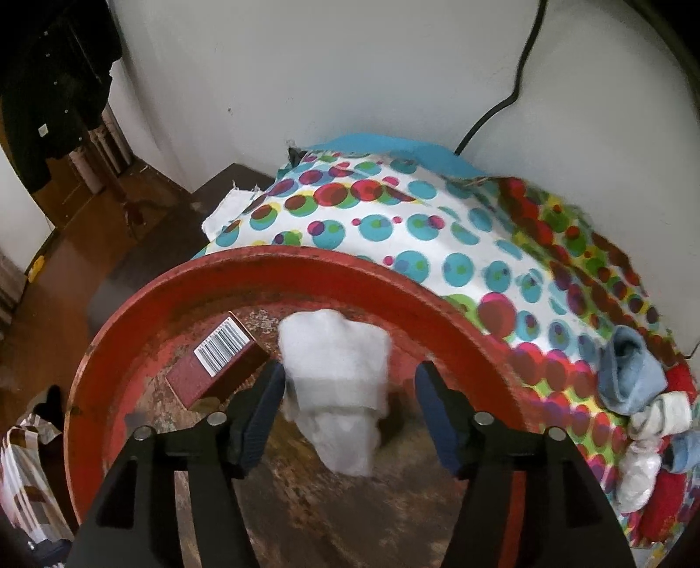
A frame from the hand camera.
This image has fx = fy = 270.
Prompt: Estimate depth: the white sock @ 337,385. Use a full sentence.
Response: The estimated depth of the white sock @ 337,385 from the camera is 11 centimeters.

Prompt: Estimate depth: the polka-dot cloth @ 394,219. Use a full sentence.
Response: The estimated depth of the polka-dot cloth @ 394,219 from the camera is 19 centimeters.

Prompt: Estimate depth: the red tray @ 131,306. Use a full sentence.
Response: The estimated depth of the red tray @ 131,306 from the camera is 15 centimeters.

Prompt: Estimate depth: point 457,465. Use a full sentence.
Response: The estimated depth of point 457,465 from the camera is 6 centimeters.

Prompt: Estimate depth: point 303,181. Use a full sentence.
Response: The estimated depth of point 303,181 from the camera is 23 centimeters.

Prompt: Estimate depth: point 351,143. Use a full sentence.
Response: The estimated depth of point 351,143 from the camera is 26 centimeters.

